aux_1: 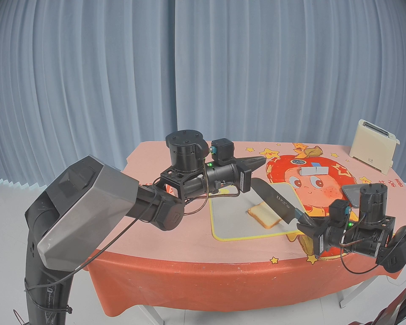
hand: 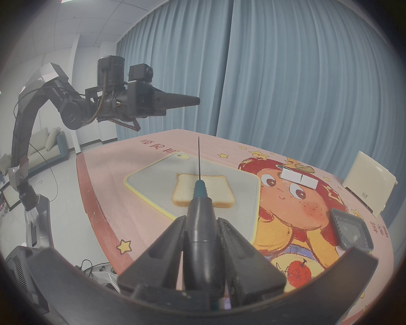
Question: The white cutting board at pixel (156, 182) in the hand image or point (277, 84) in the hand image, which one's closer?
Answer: the white cutting board at pixel (156, 182) in the hand image

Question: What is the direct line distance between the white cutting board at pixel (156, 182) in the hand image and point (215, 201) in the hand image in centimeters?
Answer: 12.2 centimeters

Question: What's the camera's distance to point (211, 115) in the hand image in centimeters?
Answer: 104.0 centimeters

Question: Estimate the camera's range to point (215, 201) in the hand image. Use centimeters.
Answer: 16.6 centimeters

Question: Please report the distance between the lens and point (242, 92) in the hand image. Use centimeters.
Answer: 85.3 centimeters

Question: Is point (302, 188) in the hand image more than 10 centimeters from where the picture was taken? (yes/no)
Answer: yes

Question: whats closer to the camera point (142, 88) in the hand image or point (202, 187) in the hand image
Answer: point (202, 187) in the hand image

